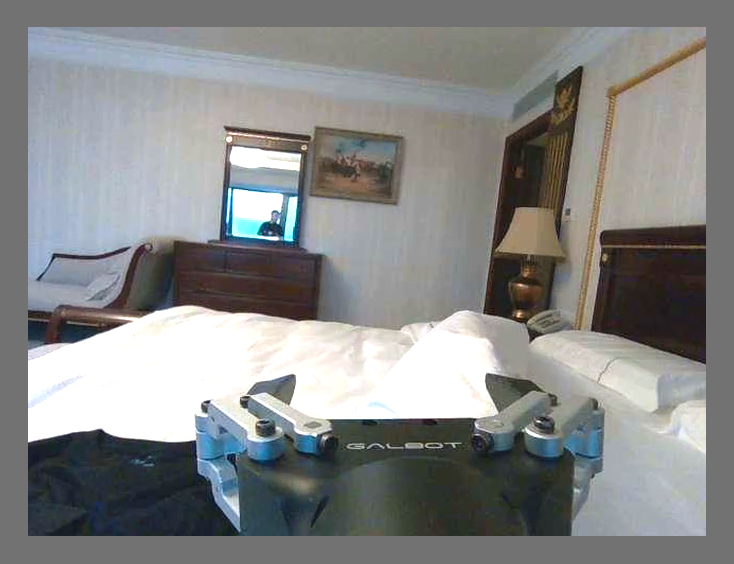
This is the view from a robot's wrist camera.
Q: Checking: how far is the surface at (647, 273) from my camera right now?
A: The z-distance from the camera to the surface at (647, 273) is 1.82 meters.
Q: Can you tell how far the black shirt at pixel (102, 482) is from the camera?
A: Measured from the camera, the black shirt at pixel (102, 482) is 0.52 meters away.
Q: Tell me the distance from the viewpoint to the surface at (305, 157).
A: The distance from the camera to the surface at (305, 157) is 3.58 meters.
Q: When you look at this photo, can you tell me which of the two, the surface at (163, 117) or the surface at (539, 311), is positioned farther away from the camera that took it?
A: Between the surface at (163, 117) and the surface at (539, 311), the more distant from the lens is the surface at (163, 117).
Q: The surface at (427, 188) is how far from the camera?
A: The image puts the surface at (427, 188) at a depth of 3.71 meters.
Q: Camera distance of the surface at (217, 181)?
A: Looking through the camera, the surface at (217, 181) is about 3.56 meters away.
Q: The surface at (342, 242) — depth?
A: The surface at (342, 242) lies at roughly 3.70 meters from the camera.
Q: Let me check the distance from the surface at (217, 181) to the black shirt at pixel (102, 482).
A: From the surface at (217, 181) to the black shirt at pixel (102, 482) it is 3.39 meters.
